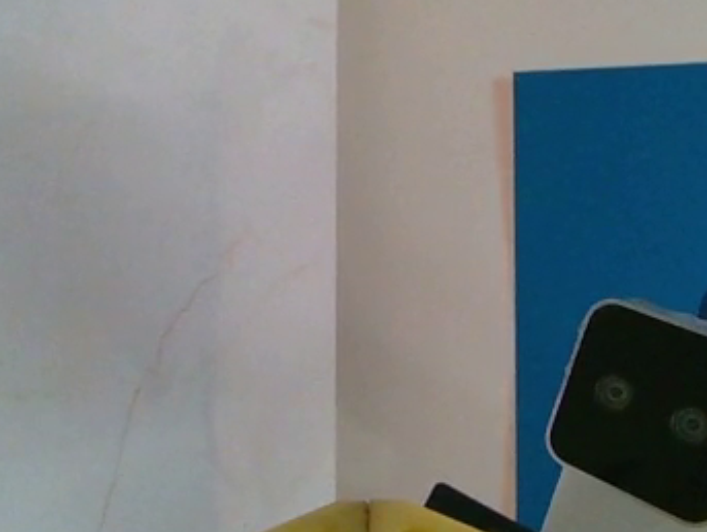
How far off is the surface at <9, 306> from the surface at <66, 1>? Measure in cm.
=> 10.1 cm
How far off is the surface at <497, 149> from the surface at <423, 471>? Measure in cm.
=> 26.0 cm
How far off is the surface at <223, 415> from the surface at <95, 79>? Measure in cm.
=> 17.6 cm
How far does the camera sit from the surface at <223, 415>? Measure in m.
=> The surface at <223, 415> sits about 0.387 m away.
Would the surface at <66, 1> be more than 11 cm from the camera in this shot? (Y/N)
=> Y
